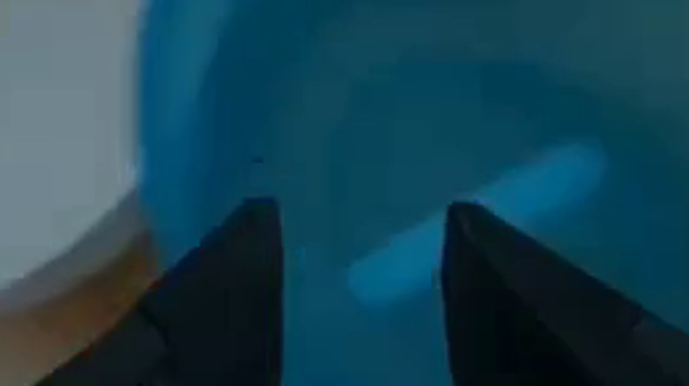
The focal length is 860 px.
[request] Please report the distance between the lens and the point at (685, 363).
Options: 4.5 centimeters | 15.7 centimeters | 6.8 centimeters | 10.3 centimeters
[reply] 6.8 centimeters
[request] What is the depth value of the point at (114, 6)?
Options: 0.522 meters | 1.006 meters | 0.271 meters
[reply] 0.271 meters
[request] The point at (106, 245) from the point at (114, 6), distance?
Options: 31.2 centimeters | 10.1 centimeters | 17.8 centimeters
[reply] 10.1 centimeters
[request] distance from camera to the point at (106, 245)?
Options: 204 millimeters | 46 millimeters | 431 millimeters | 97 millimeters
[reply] 204 millimeters
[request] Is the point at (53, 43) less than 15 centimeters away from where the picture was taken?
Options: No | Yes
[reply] No
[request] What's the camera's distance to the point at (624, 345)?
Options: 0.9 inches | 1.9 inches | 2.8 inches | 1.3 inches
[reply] 2.8 inches
